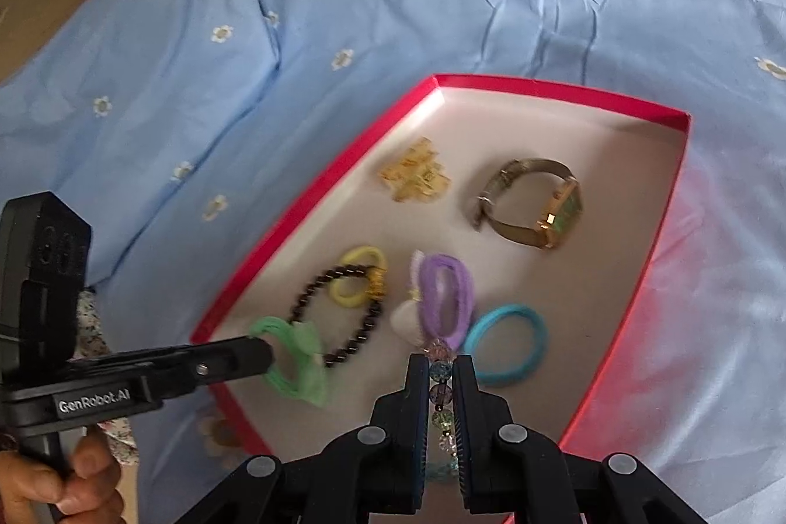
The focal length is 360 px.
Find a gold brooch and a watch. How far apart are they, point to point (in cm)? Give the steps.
Gold brooch: at (416, 170), depth ≈ 21.6 cm
Watch: at (531, 204), depth ≈ 19.7 cm
Difference in the image plane ≈ 7.1 cm
Depth difference = 21.6 - 19.7 = 1.9 cm
Total distance = sqrt(difference in the image plane^2 + depth difference^2) = sqrt(7.1^2 + 1.9^2) = 7.3 cm
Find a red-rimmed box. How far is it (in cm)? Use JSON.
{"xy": [563, 90], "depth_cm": 21.6}
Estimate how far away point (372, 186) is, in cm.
25.7
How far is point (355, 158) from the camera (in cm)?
25.4
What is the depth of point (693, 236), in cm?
15.2
